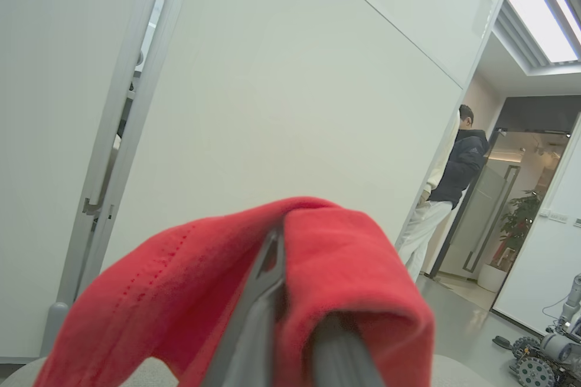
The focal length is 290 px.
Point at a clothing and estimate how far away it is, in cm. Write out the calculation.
Location: (466, 161)
Opposite edges: (447, 200), (478, 130)
Apparent size = sqrt((478 - 447)**2 + (200 - 130)**2) = 77 px
Real size ~ 53.8 cm
Depth = focal length * real size / apparent size = 290 * 53.8 / 77 = 202.6 cm
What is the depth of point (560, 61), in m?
2.924
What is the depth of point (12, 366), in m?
0.699
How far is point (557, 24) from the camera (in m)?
2.516
